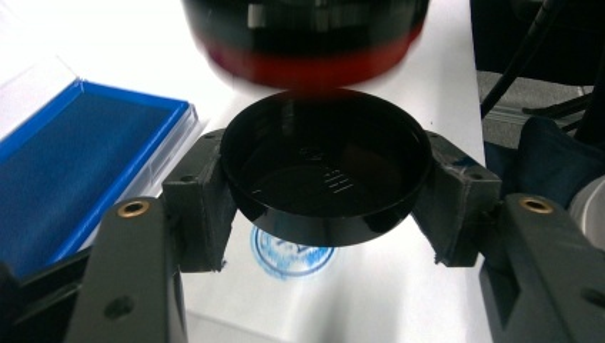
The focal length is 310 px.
Q: Give a pixel on a round black cap, and its distance along the optical axis in m. Not visible? Then just say missing.
A: (x=326, y=167), 0.103 meters
Q: Say whether the point at (x=72, y=150) sits closer to the lens than the point at (x=30, y=97) does. Return a boolean.
A: true
Q: Range to the point at (x=582, y=245)? Measure in m.
A: 0.056
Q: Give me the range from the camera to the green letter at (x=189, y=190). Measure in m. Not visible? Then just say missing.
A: missing
